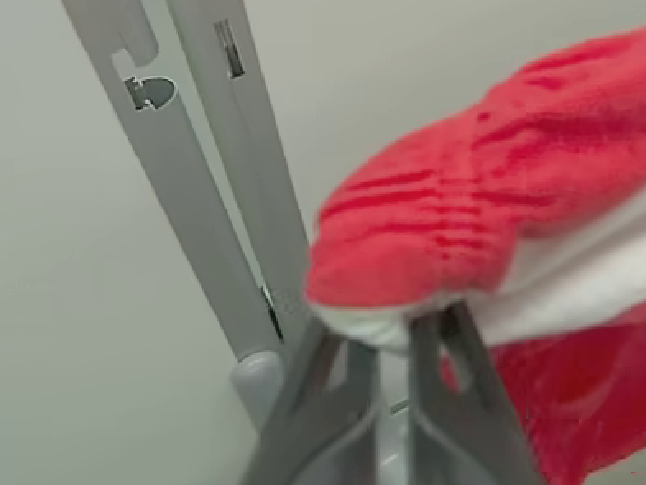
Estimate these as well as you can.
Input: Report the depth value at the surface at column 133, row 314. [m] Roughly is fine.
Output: about 0.51 metres
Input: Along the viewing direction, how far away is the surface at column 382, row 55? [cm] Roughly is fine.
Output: about 45 centimetres
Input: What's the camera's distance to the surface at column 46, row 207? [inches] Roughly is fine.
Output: about 17 inches
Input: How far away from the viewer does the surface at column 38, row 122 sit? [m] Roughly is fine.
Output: about 0.40 metres
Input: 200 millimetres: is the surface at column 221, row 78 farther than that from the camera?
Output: yes
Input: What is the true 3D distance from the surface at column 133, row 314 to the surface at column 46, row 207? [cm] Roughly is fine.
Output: about 10 centimetres
